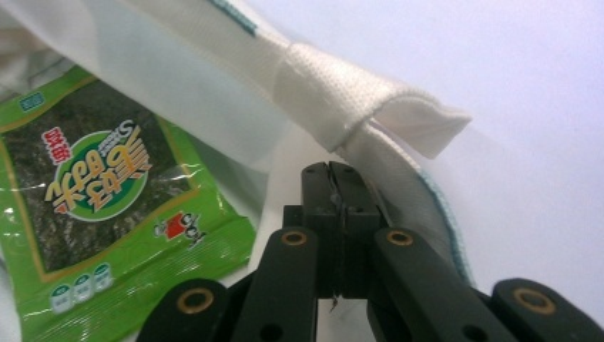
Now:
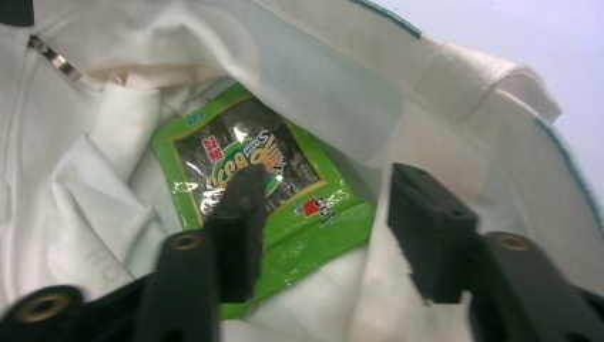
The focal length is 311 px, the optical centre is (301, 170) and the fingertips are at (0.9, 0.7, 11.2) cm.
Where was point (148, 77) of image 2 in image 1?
out of view
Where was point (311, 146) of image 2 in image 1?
[182, 143]
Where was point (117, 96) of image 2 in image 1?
out of view
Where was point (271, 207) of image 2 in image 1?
[127, 225]
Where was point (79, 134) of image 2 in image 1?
out of view
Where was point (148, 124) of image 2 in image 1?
out of view
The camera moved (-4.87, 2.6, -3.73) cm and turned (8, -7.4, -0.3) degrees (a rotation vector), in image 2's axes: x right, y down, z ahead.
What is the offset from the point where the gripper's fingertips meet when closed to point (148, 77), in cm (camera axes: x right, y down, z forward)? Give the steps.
In image 1: out of view, so can't triangulate
Estimated depth ~ 22.4 cm
Right of the camera = (x - centre x) * depth / focal length = (148 - 301) * 22.4 / 311 = -11.0 cm
Down from the camera = (y - centre y) * depth / focal length = (77 - 170) * 22.4 / 311 = -6.7 cm
Offset = (right, down, depth) - fingertips = (-11.0, -6.7, 22.4) - (0.9, 0.7, 11.2) = (-11.9, -7.4, 11.2) cm
Between the fingers? no
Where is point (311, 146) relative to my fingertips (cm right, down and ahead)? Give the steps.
In image 1: (182, 143)
Lens distortion: small
Without the rotation = (182, 143) rotated by (-8, 7.4, 0.3) degrees = (226, 186)
Parallax in x = 226 - 311 = -85 px
Pixels from centre = 226 - 301 = -75 px
Depth = (focal length * move right - pixels from centre * move ahead) / parallax = (311 * (-4.87) - (-75) * (-3.73)) / (-85) = (-1514.57 - 279.75) / (-85) = -1794.32 / (-85) = 21.1 cm
Right of the camera = (x - centre x) * depth / focal length = (311 - 301) * 21.1 / 311 = 0.7 cm
Down from the camera = (y - centre y) * depth / focal length = (146 - 170) * 21.1 / 311 = -1.6 cm
Offset = (right, down, depth) - fingertips = (0.7, -1.6, 21.1) - (0.9, 0.7, 11.2) = (-0.2, -2.3, 9.9) cm
Between the fingers? no
